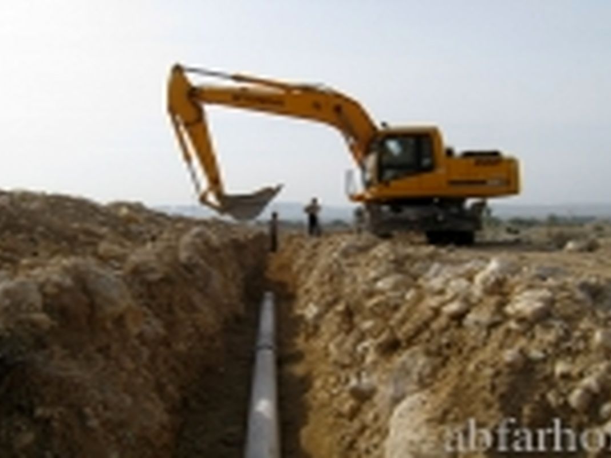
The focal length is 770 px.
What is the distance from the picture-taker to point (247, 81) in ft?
56.6

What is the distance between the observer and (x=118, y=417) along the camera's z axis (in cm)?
626

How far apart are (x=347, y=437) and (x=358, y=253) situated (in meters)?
5.91

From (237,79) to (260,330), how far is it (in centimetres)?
678

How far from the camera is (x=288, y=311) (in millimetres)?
15395

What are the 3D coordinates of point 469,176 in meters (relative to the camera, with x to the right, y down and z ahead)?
(3.44, -1.11, 16.33)

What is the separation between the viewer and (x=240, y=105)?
1737 cm

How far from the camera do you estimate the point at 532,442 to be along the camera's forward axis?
5.19 metres

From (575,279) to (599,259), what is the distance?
516cm

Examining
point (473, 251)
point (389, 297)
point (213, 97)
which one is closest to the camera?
point (389, 297)

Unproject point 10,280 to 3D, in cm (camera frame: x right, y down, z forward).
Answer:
(-253, 44, 659)

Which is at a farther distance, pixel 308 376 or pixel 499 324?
pixel 308 376

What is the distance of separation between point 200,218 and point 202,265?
64.6 ft

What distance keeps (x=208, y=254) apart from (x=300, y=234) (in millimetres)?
13456

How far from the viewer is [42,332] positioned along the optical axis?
6.15 meters

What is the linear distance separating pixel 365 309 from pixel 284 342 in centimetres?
353

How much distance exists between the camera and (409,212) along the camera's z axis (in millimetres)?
16351

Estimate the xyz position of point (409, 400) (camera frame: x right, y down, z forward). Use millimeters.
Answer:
(860, 1416, 6402)

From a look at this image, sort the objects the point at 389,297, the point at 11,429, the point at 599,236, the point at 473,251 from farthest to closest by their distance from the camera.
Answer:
the point at 599,236
the point at 473,251
the point at 389,297
the point at 11,429

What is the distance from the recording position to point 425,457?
18.4 ft

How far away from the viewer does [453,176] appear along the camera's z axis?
16.3 meters

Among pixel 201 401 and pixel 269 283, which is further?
pixel 269 283
